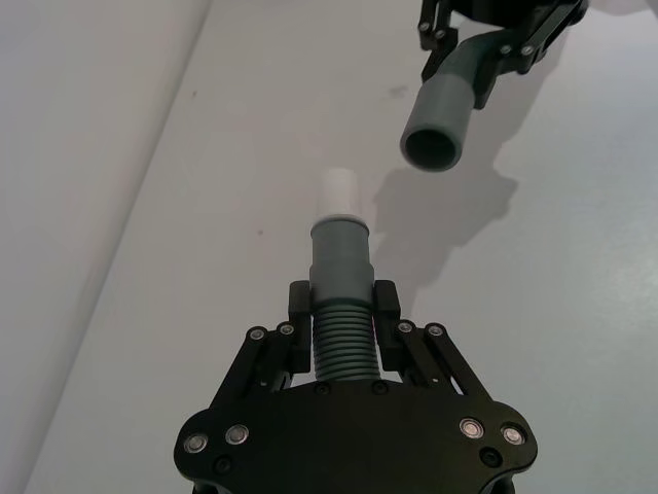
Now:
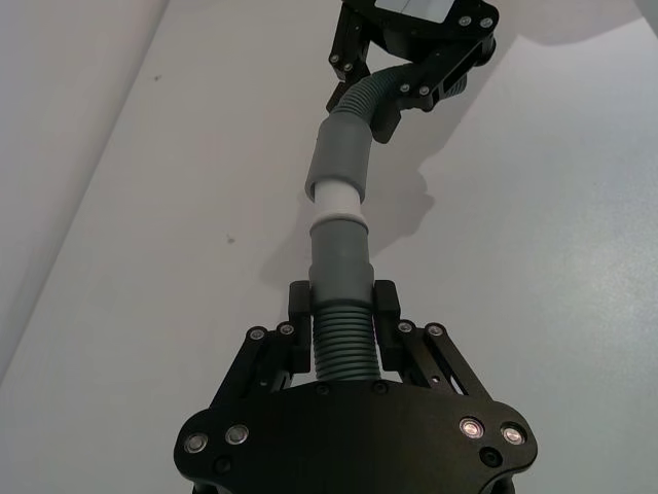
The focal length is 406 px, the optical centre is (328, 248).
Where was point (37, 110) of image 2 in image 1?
[94, 130]
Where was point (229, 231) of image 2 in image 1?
[258, 224]
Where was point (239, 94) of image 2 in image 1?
[264, 103]
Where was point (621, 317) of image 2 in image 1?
[612, 283]
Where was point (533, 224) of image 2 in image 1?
[531, 203]
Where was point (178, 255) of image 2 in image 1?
[215, 247]
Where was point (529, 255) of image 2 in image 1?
[528, 231]
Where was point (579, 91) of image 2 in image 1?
[580, 76]
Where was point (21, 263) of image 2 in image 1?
[86, 260]
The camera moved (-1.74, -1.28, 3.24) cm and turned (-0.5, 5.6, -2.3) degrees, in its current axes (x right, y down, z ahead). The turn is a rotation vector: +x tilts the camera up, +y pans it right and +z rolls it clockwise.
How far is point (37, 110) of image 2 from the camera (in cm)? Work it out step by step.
Same point in image 1: (94, 130)
Lens distortion: small
Corrected for the turn = (94, 130) rotated by (0.5, -5.6, 2.3) degrees = (43, 108)
Parallax in x = 43 - 37 = 6 px, too small to triangulate
Depth ~ 34.0 cm
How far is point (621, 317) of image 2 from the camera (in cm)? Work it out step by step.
Same point in image 1: (612, 283)
Lens distortion: small
Corrected for the turn = (612, 283) rotated by (0.5, -5.6, 2.3) degrees = (555, 287)
Parallax in x = 555 - 621 = -66 px
Pixels from centre = 555 - 328 = 227 px
Depth = (focal length * move right - pixels from centre * move ahead) / parallax = (406 * (-1.74) - 227 * 3.24) / (-66) = (-706.44 - 735.48) / (-66) = -1441.92 / (-66) = 21.8 cm
